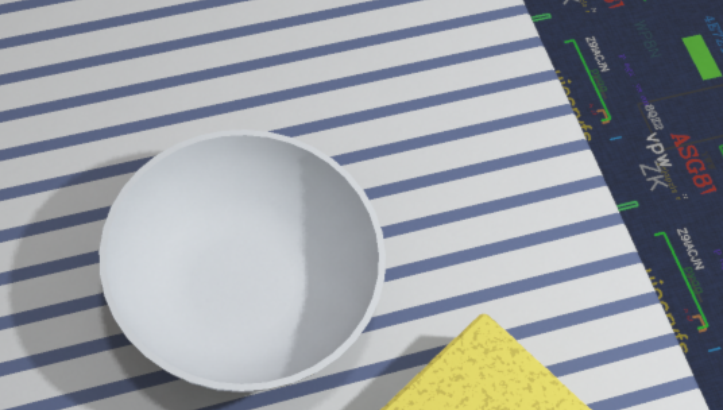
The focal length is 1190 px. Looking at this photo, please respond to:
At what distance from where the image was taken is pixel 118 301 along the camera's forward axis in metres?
0.524

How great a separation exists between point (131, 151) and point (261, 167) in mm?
72

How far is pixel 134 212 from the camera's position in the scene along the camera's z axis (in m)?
0.549

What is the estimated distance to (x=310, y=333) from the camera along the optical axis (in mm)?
552

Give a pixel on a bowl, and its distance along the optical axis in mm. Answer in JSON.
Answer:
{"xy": [242, 260], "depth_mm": 570}

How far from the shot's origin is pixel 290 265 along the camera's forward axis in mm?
572

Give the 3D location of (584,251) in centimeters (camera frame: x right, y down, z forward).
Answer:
(11.1, 2.3, 59.6)

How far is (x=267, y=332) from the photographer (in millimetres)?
555

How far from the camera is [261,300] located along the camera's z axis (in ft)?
1.844

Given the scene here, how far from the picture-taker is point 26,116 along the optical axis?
1.962 ft

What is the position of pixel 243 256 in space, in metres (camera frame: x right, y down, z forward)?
(-0.057, 0.025, 0.571)

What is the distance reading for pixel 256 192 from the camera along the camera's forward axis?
0.578m

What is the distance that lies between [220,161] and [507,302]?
15.5 cm
